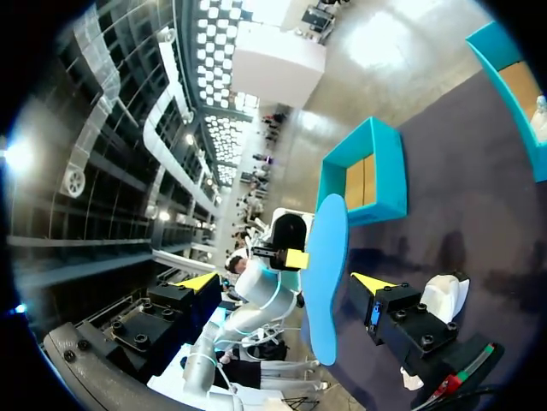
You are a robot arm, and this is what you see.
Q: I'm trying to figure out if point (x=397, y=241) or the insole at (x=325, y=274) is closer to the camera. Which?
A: It's the insole at (x=325, y=274).
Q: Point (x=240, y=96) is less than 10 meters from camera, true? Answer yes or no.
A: yes
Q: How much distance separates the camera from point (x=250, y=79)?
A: 4.933 meters or so.
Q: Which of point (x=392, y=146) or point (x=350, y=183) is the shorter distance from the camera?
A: Point (x=392, y=146) is nearer.
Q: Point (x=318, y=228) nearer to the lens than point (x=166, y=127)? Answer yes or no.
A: yes
